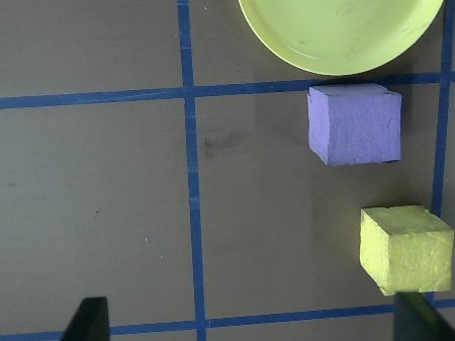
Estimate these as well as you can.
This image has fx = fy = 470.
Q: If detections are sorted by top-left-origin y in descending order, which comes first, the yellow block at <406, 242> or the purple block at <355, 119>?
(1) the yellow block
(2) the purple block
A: (1)
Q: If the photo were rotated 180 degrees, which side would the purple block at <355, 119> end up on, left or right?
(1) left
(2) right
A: (1)
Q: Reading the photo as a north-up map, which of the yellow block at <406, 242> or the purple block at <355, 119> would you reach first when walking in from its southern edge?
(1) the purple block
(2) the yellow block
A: (2)
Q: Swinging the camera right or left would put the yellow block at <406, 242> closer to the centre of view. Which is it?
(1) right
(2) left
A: (1)
